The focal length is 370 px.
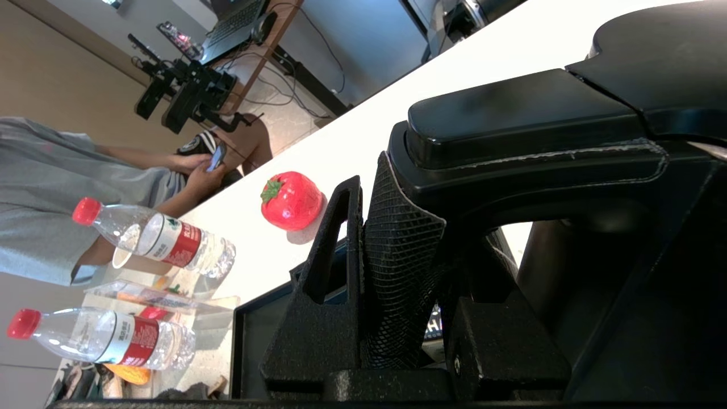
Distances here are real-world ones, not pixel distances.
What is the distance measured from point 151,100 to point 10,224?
2.177 feet

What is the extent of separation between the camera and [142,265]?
2.013ft

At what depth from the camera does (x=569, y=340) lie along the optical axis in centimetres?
10.8

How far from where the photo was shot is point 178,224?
0.520 metres

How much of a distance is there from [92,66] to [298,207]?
2.792 m

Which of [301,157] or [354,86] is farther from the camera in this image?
[354,86]

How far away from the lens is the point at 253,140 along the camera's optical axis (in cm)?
124.8

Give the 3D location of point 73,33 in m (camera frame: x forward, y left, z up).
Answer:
(2.435, 1.933, 1.169)

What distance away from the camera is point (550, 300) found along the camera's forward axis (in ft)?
0.362

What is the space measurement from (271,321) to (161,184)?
84.1 cm

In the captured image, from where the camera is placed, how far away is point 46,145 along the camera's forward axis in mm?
957

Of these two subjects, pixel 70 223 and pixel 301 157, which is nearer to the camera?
pixel 301 157

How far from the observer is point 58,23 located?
2.373 meters

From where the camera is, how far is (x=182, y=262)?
52.3 cm

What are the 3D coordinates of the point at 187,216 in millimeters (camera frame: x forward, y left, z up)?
(730, 351, -15)

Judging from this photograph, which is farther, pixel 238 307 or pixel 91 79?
pixel 91 79

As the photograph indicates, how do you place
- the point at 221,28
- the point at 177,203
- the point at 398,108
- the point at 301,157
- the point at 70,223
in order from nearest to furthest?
the point at 398,108 → the point at 301,157 → the point at 70,223 → the point at 177,203 → the point at 221,28

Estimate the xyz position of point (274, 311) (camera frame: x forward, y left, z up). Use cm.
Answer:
(46.1, 11.2, -12.8)

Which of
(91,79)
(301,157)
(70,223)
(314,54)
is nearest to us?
(301,157)

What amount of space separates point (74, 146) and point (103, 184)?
165mm

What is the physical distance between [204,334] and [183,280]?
0.124 metres

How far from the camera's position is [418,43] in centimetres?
172.6

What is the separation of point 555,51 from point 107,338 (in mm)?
607
